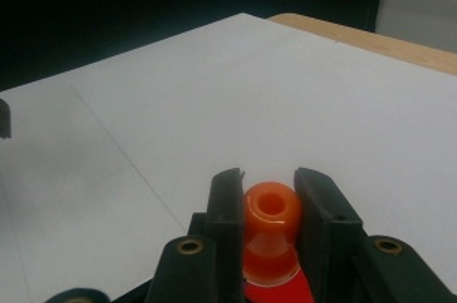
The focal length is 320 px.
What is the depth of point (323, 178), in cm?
9.6
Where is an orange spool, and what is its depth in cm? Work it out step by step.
Location: (273, 208)
Opposite edges: (271, 286), (273, 183)
Apparent size = sqrt((273 - 271)**2 + (286 - 183)**2) = 103 px
True size ~ 3.1 cm
Distance from the camera = focal length * true size / apparent size = 320 * 3.1 / 103 = 9.6 cm
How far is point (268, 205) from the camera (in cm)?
9.6
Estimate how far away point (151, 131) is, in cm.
29.3
